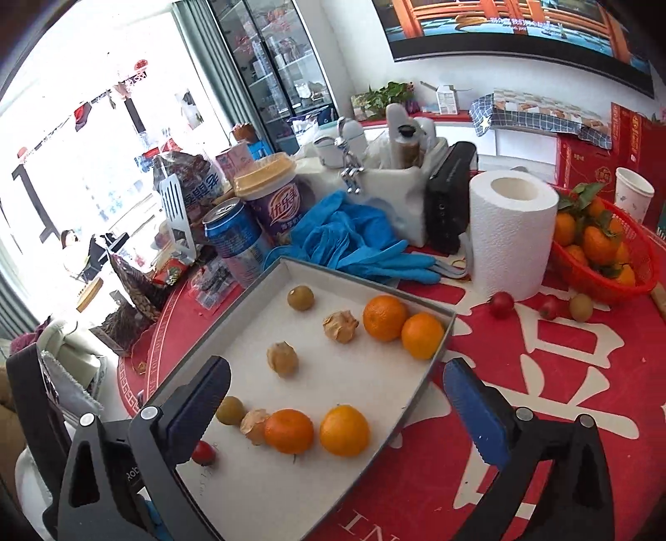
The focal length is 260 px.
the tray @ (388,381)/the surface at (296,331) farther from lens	The surface at (296,331)
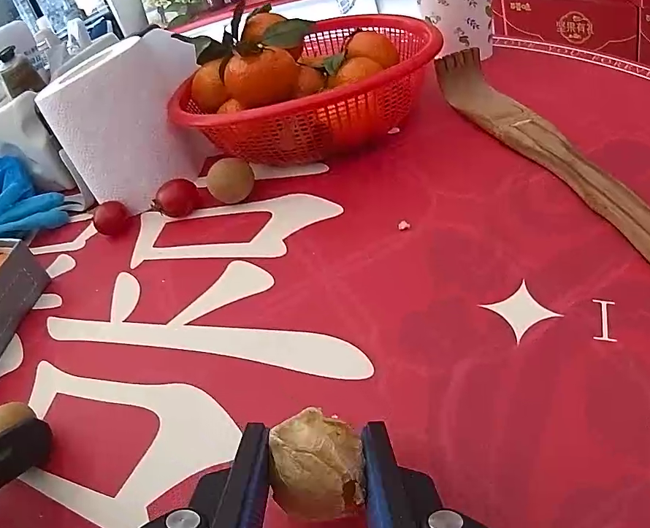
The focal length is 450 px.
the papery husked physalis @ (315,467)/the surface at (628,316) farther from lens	The surface at (628,316)
